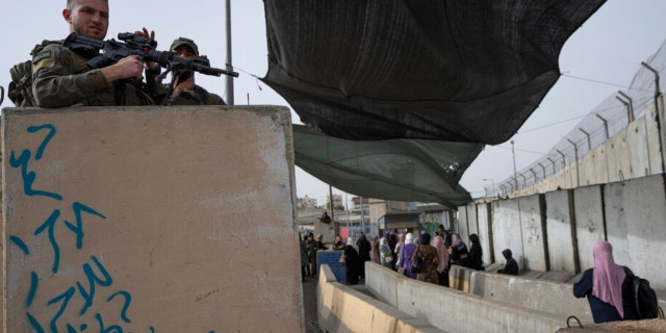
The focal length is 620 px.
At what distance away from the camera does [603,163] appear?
1870 cm

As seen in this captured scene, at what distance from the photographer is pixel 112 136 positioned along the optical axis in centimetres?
246

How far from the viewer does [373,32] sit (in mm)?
7035

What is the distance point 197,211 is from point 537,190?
91.2ft

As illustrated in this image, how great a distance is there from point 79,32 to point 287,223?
53.9 inches

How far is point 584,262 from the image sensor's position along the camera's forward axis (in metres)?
13.1

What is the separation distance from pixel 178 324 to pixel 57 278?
1.60ft

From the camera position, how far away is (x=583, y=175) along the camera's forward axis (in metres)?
21.3

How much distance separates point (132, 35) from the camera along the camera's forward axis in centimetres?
301

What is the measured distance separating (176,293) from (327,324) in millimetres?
8977

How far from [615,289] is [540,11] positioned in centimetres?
343

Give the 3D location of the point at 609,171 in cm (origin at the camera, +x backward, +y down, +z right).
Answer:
(-1809, 14, 810)

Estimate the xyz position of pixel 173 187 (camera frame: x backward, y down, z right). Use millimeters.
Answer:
(-2488, 86, -644)

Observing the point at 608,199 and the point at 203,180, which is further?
the point at 608,199

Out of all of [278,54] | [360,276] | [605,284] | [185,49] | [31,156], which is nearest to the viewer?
[31,156]

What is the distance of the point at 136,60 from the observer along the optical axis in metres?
2.63

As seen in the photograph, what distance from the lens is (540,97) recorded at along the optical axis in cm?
967

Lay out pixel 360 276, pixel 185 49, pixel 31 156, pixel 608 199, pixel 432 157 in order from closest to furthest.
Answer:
pixel 31 156 → pixel 185 49 → pixel 608 199 → pixel 432 157 → pixel 360 276

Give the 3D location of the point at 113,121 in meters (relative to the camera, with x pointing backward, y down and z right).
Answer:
(-2.47, -0.18, -0.88)

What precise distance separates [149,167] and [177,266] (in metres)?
0.42

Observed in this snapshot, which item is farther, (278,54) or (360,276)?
(360,276)

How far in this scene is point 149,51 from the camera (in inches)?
120

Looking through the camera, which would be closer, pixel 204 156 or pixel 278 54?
pixel 204 156
